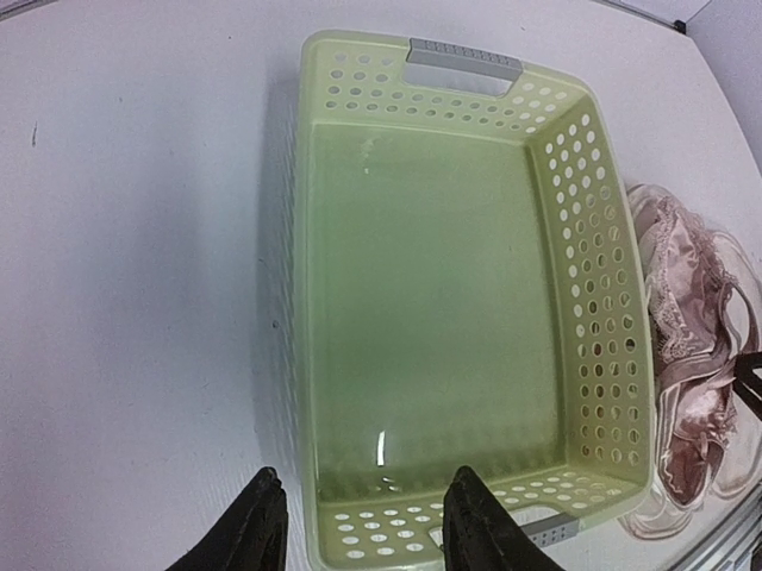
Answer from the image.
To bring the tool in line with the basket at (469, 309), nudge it right.
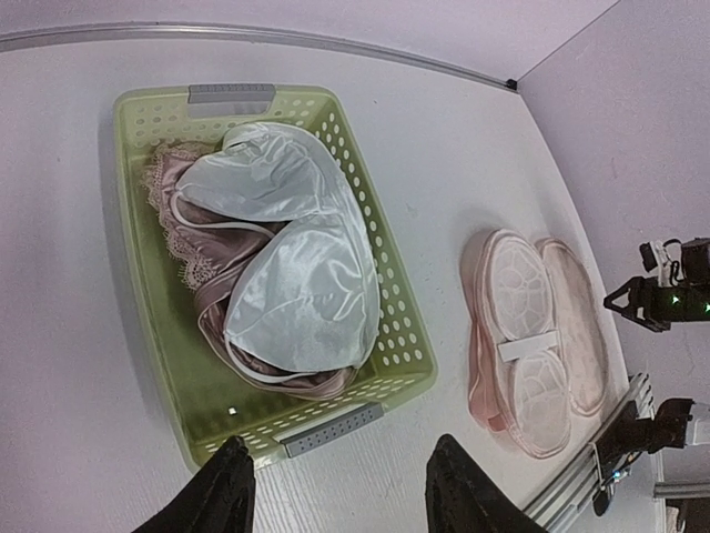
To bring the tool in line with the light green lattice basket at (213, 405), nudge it left.
